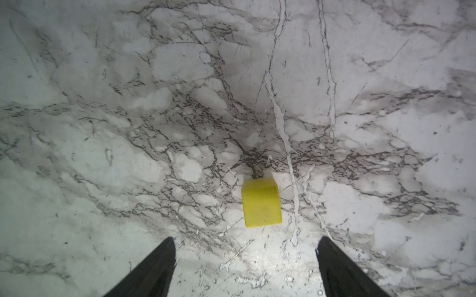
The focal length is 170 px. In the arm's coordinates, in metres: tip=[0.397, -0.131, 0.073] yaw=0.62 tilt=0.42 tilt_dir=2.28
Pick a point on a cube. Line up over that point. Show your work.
Cube: pixel (261, 205)
Spot straight below the gripper: (245, 217)
Offset right in the image ≈ 0.013 m
Offset up in the image ≈ 0.009 m
Image right, in the arm's axes = (cos(yaw), sin(yaw)) = (cos(0.62), sin(0.62)) = (0.814, 0.581)
Image up, in the arm's axes = (-sin(yaw), cos(yaw)) = (-0.581, 0.814)
Move = offset right × image right + offset up × image up = 0.013 × (0.814, 0.581) + 0.009 × (-0.581, 0.814) = (0.005, 0.015) m
Goal = tip + move = (0.397, -0.131) + (0.005, 0.015) = (0.402, -0.116) m
Length of the move = √(0.005² + 0.015²) = 0.016 m
Lined up before moving (within 0.02 m)? 0.016 < 0.02, so yes
